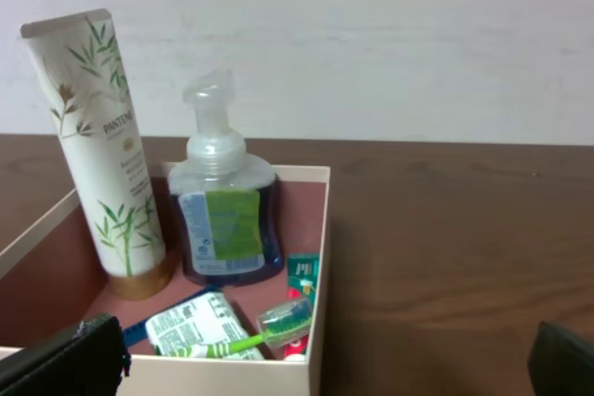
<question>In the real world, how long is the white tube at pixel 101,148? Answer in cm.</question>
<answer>About 20.1 cm.</answer>
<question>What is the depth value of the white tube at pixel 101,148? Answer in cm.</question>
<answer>It's about 26.6 cm away.</answer>
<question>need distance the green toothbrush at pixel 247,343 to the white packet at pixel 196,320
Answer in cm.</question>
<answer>I'd say 4.4 cm.</answer>
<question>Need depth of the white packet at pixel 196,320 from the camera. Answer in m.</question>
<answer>Roughly 0.276 m from the viewpoint.</answer>
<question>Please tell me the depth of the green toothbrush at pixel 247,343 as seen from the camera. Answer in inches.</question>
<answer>I'd estimate 10.0 in.</answer>
